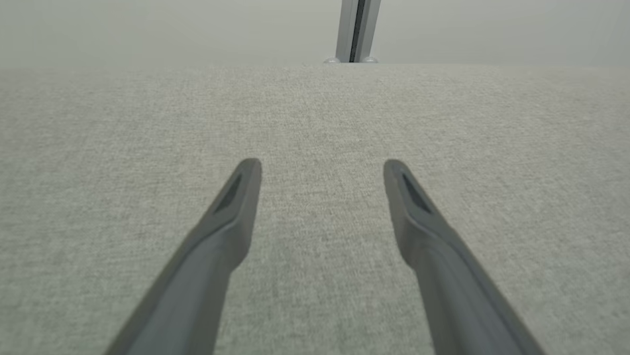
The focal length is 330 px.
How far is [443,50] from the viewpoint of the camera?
61.5cm

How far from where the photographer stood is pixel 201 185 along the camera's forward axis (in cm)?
15.7

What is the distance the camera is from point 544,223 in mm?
149

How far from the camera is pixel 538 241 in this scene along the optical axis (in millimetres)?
142

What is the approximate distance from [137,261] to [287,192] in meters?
0.066

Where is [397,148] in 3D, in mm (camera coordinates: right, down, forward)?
(48, -17, 185)

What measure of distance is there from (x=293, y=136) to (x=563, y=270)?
14.5 centimetres

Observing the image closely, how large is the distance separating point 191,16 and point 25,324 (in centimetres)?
49.8

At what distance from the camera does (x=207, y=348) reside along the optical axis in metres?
0.069

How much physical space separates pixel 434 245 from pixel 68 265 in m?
0.131

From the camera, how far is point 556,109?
0.237 meters

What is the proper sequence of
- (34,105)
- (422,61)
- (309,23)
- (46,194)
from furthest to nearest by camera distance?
(422,61), (309,23), (34,105), (46,194)

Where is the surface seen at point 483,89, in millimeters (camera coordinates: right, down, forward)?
(139, -73, 254)

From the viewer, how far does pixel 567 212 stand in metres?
0.155

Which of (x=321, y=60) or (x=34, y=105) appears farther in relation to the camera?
(x=321, y=60)

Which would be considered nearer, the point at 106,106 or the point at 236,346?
the point at 236,346

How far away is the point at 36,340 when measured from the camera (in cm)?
10.7

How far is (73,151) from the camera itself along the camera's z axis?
0.171 meters

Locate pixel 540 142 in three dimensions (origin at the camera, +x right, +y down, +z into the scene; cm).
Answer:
(14.6, -2.2, 19.8)

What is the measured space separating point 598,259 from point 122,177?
8.73 inches

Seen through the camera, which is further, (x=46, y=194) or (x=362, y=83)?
(x=362, y=83)

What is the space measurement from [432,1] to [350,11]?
153 mm

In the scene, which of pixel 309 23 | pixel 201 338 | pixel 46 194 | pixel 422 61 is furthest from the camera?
pixel 422 61
